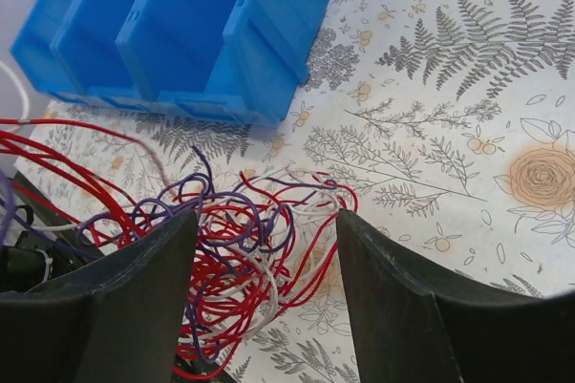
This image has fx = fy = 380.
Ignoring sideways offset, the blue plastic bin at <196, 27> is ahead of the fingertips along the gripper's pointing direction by 12.4 in.
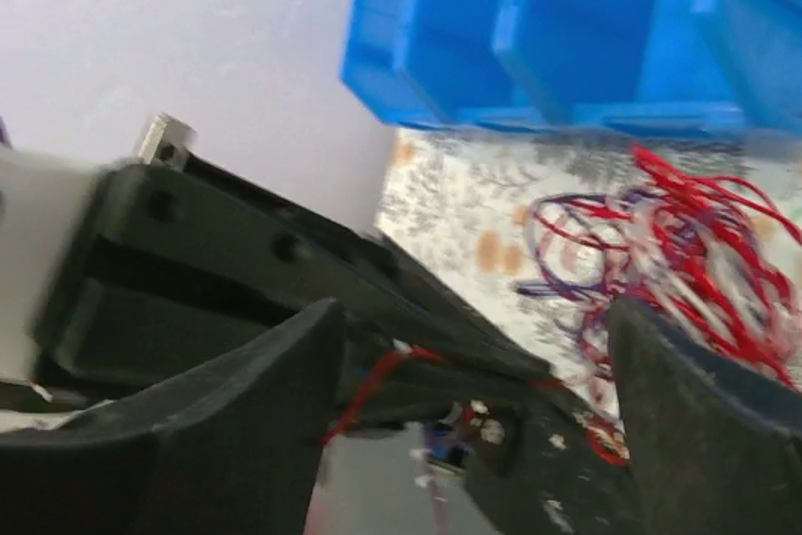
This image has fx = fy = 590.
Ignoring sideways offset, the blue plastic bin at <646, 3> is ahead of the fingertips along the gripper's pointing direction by 11.8 in.
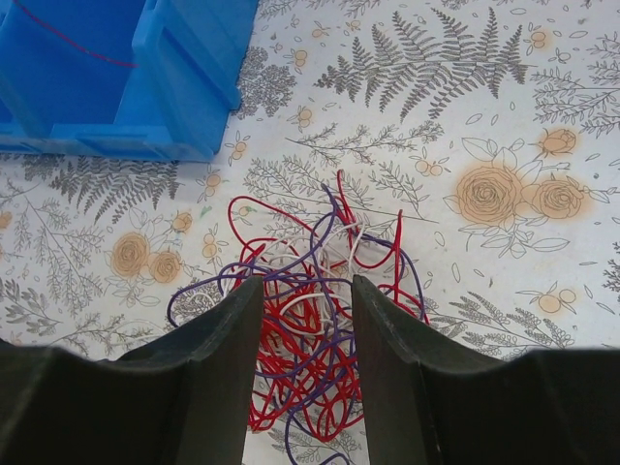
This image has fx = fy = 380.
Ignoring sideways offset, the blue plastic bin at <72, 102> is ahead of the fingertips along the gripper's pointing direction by 8.6 in.
